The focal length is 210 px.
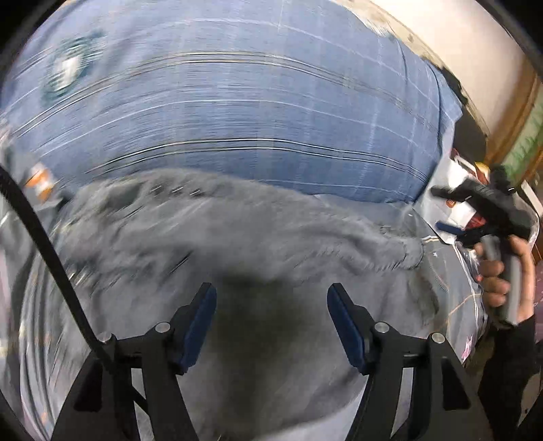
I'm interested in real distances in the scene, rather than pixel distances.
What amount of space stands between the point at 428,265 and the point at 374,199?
0.224 meters

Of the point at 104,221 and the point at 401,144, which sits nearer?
the point at 104,221

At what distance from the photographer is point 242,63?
25.1cm

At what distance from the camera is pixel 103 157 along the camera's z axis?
0.262 metres

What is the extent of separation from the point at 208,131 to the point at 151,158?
10.8cm

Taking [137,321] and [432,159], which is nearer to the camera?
[137,321]

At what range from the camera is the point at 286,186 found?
42.5 centimetres

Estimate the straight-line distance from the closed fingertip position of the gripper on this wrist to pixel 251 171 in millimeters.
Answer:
291

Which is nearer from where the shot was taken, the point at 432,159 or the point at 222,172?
the point at 222,172

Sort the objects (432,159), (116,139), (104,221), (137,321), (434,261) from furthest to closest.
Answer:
(432,159)
(434,261)
(116,139)
(104,221)
(137,321)

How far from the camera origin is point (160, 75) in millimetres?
224

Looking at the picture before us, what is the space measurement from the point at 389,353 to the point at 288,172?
1.235 ft

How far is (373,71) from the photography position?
29.2cm

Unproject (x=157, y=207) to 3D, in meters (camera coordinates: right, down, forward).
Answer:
(-0.143, -0.031, 0.235)

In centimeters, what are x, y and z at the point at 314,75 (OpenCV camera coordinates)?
(7.6, -27.6, 28.6)

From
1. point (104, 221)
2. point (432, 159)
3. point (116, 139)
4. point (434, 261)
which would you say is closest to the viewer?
point (104, 221)

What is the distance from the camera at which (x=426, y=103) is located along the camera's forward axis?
1.145ft

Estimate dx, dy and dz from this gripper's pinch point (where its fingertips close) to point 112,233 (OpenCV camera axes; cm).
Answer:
(-18.9, -3.3, 6.7)

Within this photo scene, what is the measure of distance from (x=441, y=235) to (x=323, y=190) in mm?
377

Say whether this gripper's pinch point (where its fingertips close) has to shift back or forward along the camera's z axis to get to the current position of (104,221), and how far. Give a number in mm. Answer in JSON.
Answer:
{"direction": "forward", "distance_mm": 73}

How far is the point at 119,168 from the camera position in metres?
0.290

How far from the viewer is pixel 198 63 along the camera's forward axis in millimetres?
232

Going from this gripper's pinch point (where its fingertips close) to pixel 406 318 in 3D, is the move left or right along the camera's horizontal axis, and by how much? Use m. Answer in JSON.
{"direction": "right", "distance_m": 0.219}

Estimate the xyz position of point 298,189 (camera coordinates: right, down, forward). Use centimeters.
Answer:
(5.9, -9.1, 43.6)

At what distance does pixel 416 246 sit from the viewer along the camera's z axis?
0.346 meters

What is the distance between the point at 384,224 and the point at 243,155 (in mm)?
326

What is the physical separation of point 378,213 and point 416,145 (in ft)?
0.732
